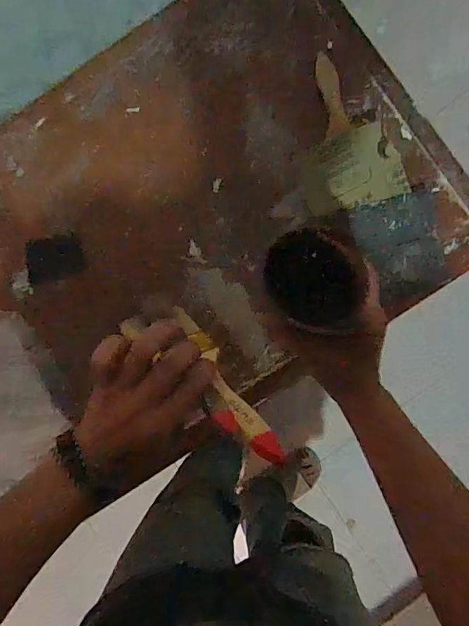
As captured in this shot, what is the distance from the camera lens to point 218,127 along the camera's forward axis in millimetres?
559

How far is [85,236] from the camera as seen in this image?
56.1 centimetres

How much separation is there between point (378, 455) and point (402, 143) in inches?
15.09

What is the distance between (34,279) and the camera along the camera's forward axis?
558mm

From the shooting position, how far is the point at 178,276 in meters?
0.548

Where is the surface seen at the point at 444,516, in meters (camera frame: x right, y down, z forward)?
(0.167, 0.161, 0.341)

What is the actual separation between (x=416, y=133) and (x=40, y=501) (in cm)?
56.5

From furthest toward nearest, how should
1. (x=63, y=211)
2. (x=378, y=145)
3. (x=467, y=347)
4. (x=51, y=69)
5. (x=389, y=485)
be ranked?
(x=467, y=347), (x=51, y=69), (x=63, y=211), (x=378, y=145), (x=389, y=485)

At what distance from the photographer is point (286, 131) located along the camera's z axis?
54.3cm

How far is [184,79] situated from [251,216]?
20.9cm

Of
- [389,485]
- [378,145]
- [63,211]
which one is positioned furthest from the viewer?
[63,211]

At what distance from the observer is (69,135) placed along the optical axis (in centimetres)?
56.5

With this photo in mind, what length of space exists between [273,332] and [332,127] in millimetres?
269

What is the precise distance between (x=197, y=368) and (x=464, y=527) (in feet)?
0.784

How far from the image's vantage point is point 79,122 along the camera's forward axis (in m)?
0.565

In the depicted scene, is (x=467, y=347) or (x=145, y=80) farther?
(x=467, y=347)

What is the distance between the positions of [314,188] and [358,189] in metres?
0.053

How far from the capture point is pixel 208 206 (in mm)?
549

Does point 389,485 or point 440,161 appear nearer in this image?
point 389,485

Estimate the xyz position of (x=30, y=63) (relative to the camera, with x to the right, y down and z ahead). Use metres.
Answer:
(-0.356, -0.436, 0.738)

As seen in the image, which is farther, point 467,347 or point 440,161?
point 467,347

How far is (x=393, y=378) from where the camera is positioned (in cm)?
159.8

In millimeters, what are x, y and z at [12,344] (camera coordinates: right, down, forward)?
(-282, 40, 536)
